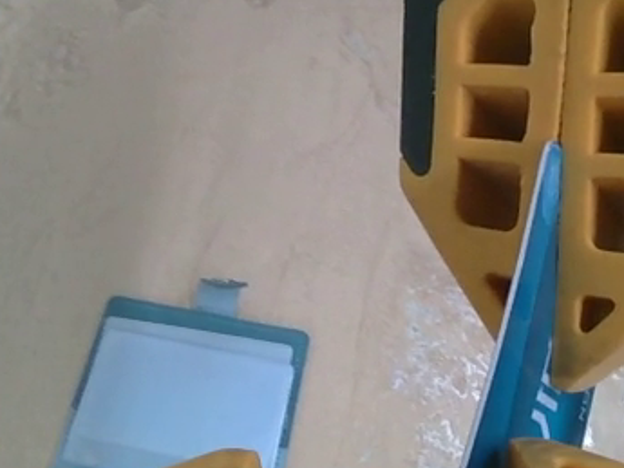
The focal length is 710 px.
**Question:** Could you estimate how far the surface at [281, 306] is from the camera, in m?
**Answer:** ~0.377 m

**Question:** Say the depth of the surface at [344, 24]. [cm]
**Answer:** ~46.7 cm

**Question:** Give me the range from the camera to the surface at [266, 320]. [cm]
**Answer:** ~37.3 cm

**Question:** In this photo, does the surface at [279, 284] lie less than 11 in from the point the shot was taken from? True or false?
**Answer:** False

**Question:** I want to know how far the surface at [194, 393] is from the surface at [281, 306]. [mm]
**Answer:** ~63 mm

